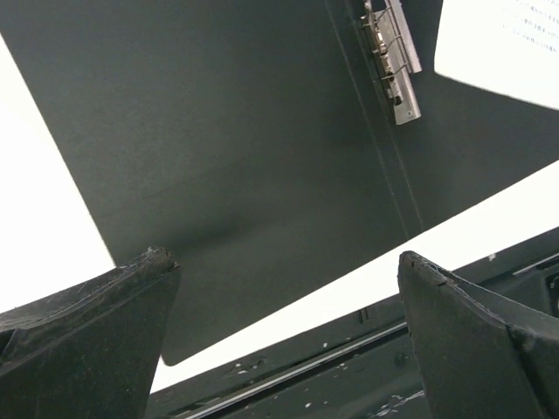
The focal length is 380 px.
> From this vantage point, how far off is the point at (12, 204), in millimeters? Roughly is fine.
258
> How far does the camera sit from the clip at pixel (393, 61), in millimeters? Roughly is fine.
332
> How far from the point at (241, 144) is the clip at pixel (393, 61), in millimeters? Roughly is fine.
157
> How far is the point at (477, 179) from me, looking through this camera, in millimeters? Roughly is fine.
373
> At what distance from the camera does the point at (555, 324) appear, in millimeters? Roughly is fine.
76
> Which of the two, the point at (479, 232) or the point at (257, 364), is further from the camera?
point at (479, 232)
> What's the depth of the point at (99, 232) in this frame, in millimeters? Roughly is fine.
274
